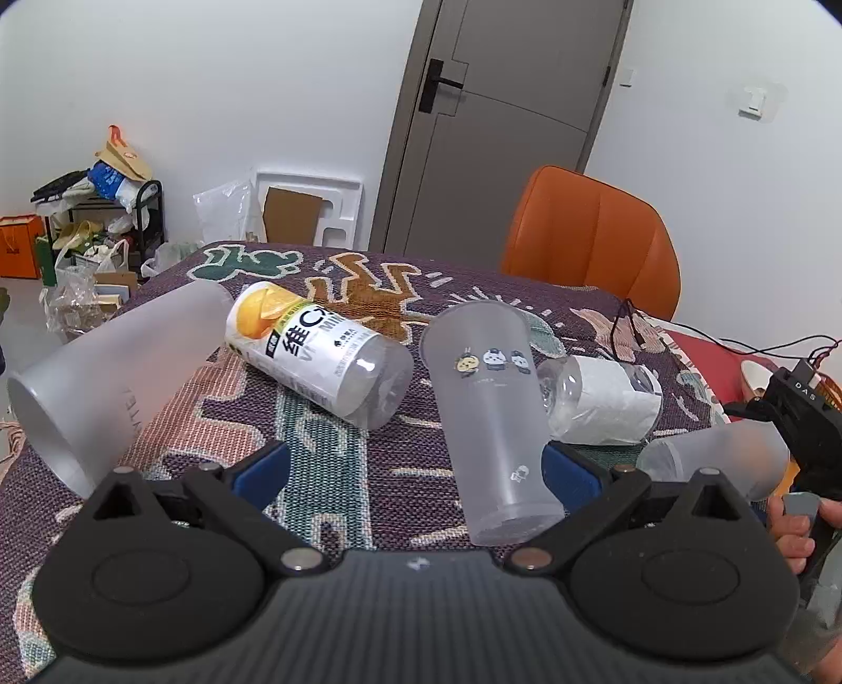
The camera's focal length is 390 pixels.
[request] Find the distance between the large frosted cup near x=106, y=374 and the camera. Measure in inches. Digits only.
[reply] 6.4
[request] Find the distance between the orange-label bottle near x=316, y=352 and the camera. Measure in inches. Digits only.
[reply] 9.3
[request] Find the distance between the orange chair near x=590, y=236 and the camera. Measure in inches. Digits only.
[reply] 30.3
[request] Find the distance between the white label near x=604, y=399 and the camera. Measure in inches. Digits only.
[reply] 10.3
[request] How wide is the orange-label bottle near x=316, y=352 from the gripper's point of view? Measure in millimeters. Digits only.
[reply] 58
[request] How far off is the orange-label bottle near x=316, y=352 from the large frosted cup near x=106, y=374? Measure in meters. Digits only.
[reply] 0.129
